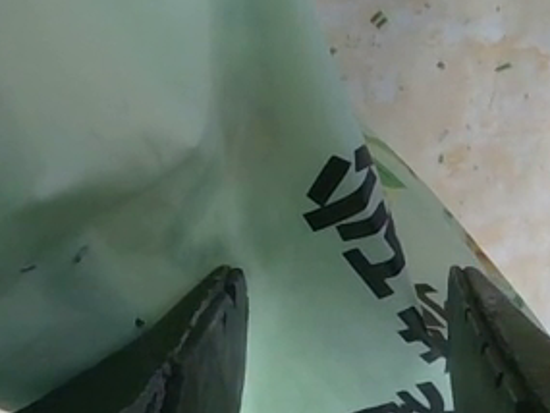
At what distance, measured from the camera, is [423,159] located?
0.358m

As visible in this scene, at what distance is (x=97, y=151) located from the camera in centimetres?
12.8

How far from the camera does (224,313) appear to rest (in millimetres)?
124

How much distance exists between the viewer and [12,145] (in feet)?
0.394

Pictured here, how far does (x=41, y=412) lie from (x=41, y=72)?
0.054m

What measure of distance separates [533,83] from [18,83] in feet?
0.974

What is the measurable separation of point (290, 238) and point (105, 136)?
0.127 ft

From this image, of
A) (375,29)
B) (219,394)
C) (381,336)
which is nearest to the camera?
(219,394)

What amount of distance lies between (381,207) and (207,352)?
1.76 inches

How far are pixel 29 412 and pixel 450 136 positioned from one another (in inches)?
11.64

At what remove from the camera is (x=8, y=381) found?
0.434ft

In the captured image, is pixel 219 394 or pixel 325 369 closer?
pixel 219 394

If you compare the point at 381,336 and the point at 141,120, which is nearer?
the point at 141,120

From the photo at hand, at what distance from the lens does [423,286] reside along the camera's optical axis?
15.2 cm

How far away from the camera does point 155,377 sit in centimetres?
9.6

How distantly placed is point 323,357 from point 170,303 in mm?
35

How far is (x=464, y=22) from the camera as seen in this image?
342 mm

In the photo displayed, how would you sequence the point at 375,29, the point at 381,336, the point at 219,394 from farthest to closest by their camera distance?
1. the point at 375,29
2. the point at 381,336
3. the point at 219,394

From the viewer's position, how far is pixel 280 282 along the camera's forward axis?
15.4 centimetres

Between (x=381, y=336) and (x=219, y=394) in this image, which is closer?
(x=219, y=394)

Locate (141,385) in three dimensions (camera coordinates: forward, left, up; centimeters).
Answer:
(9.4, 1.4, -2.0)

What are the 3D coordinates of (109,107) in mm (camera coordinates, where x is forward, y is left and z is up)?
(128, 25, 15)

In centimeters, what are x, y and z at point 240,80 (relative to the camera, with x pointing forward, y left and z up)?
(13.8, 0.5, 2.1)
